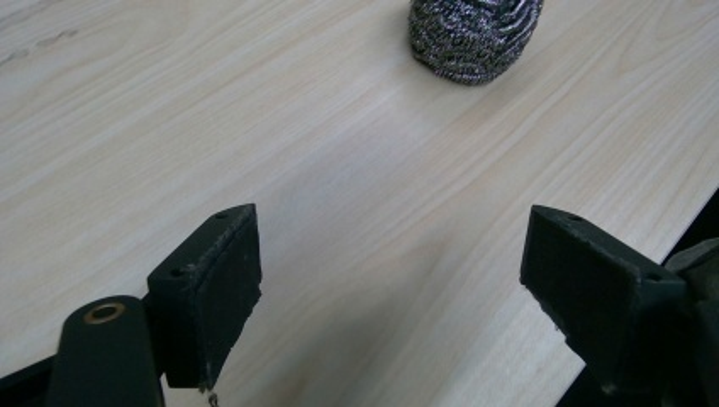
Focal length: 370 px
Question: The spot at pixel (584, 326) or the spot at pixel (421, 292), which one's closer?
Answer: The spot at pixel (584, 326), by the look of it.

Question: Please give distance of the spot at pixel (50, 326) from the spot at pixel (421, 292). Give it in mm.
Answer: My estimate is 138 mm.

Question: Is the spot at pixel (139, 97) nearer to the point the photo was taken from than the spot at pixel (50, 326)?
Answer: no

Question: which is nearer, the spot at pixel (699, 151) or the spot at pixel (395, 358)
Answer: The spot at pixel (395, 358).

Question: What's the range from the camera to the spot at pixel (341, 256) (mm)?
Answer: It's 149 mm away.

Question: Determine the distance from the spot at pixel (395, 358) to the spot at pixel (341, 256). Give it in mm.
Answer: 43 mm

